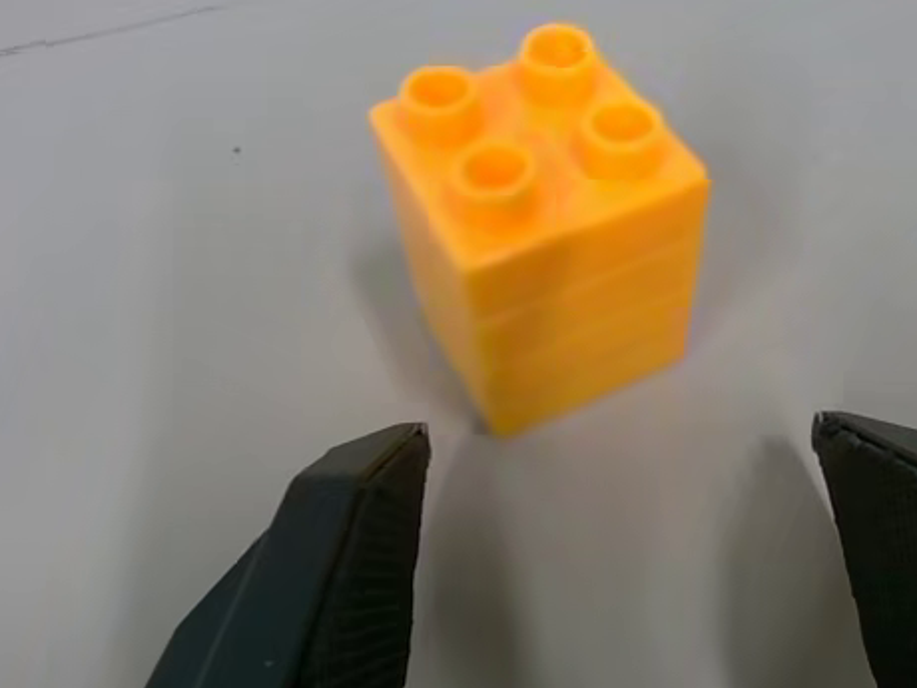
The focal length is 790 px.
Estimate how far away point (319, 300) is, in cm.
12.7
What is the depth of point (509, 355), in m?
0.100
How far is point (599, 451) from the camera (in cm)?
11.6
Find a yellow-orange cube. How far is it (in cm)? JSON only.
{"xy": [549, 198], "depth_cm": 9.4}
